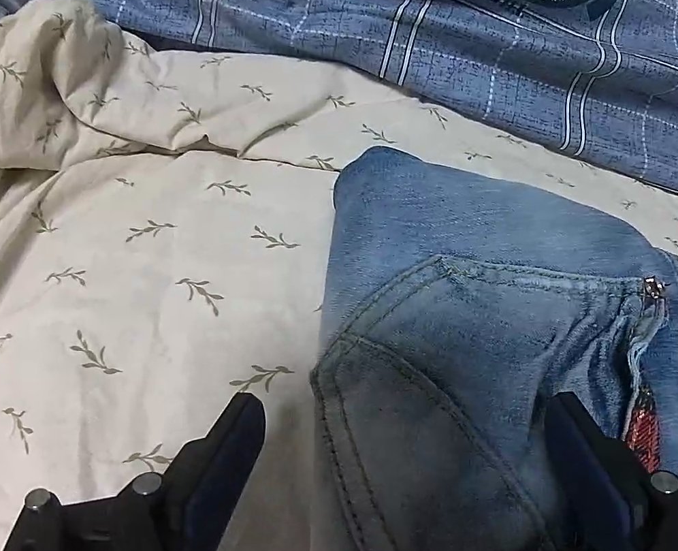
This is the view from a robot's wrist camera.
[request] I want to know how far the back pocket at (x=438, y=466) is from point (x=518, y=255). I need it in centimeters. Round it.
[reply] Looks like 8 cm.
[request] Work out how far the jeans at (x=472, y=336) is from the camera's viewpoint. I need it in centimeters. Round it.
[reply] About 12 cm from the camera.
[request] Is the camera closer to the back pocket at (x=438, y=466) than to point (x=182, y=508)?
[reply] no
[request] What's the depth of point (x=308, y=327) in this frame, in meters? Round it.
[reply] I'd estimate 0.18 m.
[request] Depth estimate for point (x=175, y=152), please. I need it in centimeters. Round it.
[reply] Approximately 24 cm.
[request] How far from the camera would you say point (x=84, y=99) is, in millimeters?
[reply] Point (x=84, y=99) sits about 212 mm away.
